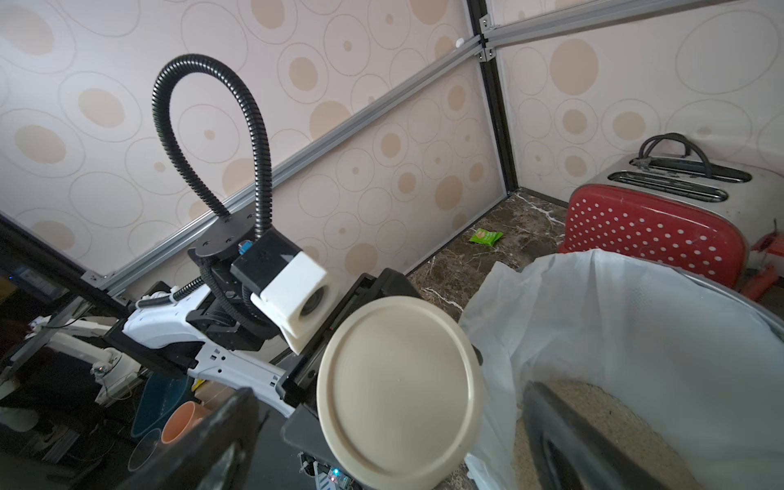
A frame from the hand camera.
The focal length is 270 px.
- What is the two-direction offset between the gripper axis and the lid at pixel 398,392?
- 0.003 m right, 0.030 m down
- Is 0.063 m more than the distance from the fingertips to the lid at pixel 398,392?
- yes
